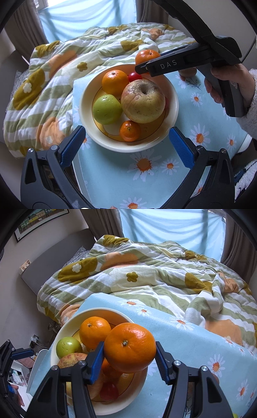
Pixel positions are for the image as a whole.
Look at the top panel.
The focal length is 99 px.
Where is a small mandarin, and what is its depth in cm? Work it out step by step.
Location: (130, 130)
Opposite edges: (119, 131), (141, 131)
Apparent size = 141 - 119 = 22 px
Real size ≈ 3.7 cm
Depth = focal length · real size / apparent size = 99 · 3.7 / 22 = 16.7 cm
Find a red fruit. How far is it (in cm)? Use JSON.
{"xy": [134, 76], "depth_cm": 22.1}
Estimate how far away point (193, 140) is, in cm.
16.3
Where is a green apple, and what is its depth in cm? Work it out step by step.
Location: (107, 109)
Opposite edges: (96, 99), (116, 121)
Apparent size = √((116 - 96)² + (121 - 99)²) = 30 px
Real size ≈ 5.2 cm
Depth = focal length · real size / apparent size = 99 · 5.2 / 30 = 17.2 cm
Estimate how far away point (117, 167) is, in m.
0.152
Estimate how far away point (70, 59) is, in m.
0.608
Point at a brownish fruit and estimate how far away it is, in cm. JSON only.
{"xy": [188, 72], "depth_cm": 23.3}
